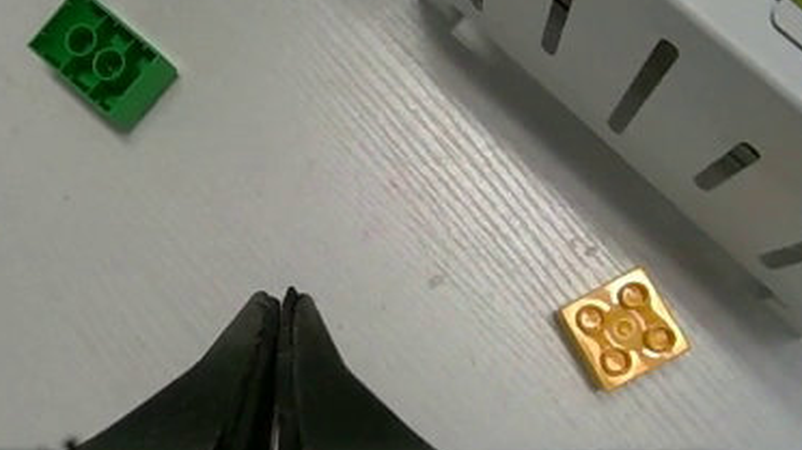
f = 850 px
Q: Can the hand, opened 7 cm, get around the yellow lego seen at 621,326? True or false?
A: True.
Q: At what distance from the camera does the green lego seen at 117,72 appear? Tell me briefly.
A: 33.8 cm or so.
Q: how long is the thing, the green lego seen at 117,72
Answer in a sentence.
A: I'd guess 5.2 cm.
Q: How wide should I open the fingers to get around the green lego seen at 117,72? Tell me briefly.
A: 3.1 cm wide.
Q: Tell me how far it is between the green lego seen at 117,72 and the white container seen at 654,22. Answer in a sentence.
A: I'd say 21.2 cm.
